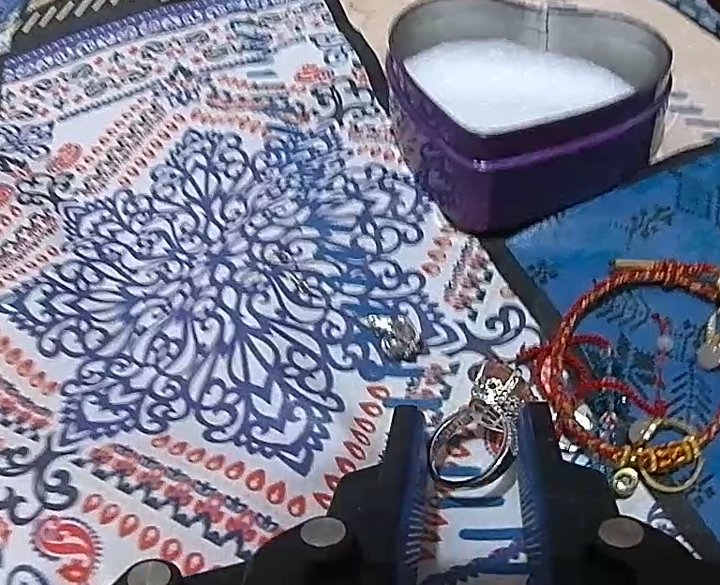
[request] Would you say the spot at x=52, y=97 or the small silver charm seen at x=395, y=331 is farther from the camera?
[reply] spot at x=52, y=97
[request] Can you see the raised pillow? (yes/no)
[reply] No
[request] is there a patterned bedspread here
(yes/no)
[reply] Yes
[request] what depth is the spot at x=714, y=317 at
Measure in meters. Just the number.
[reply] 0.142
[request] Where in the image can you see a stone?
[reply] x=474, y=462
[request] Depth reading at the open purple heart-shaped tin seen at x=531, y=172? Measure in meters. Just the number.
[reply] 0.151
